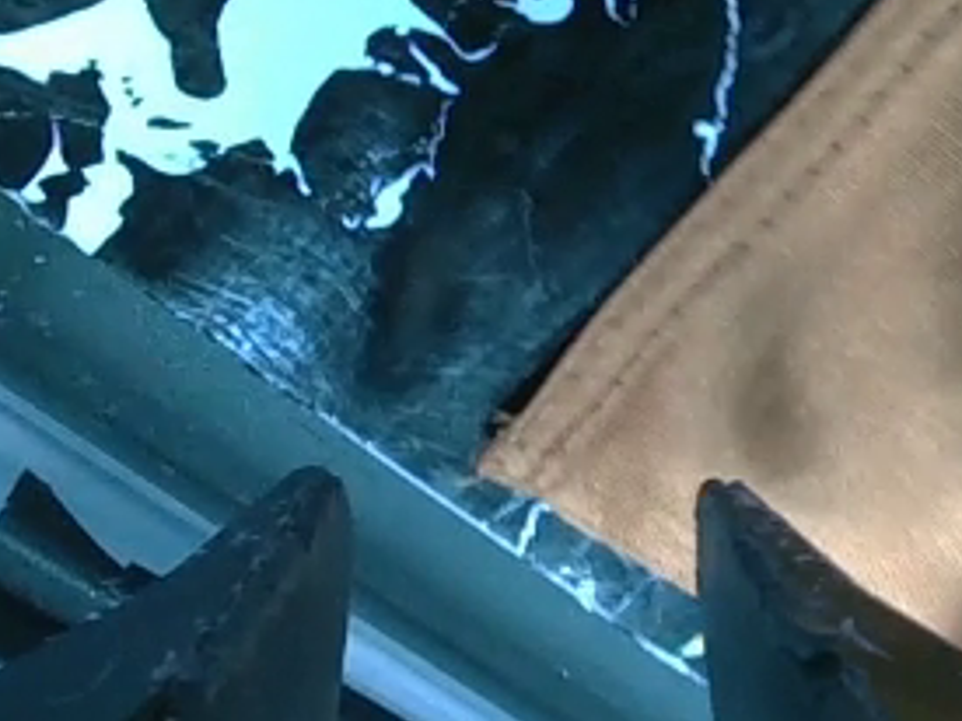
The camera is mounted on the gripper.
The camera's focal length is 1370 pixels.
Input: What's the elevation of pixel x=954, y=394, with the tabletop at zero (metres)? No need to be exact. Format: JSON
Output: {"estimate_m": 0.00}
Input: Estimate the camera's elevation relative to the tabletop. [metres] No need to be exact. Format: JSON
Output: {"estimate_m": 0.12}
